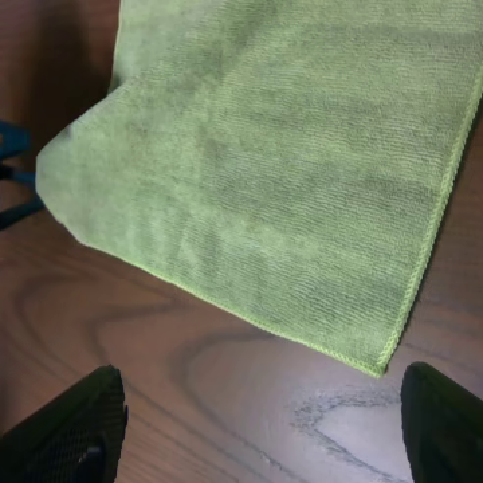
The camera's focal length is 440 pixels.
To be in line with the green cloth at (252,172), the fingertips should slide 0.3 cm left.
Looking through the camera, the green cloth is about 26.2 cm away.
